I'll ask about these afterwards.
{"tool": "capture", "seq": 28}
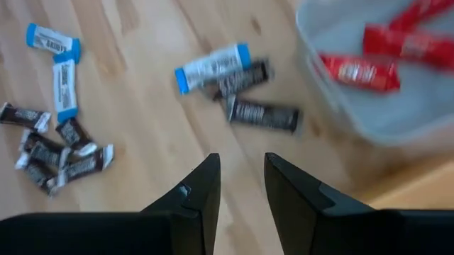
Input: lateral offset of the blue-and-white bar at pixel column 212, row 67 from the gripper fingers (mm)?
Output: 27 millimetres to the left.
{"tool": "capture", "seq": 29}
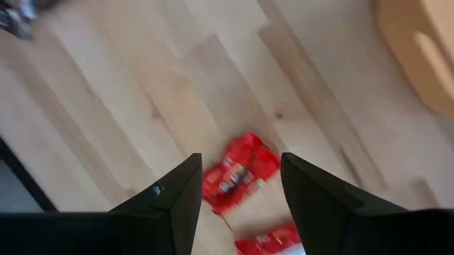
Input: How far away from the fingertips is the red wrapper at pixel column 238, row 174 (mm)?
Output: ~104 millimetres.
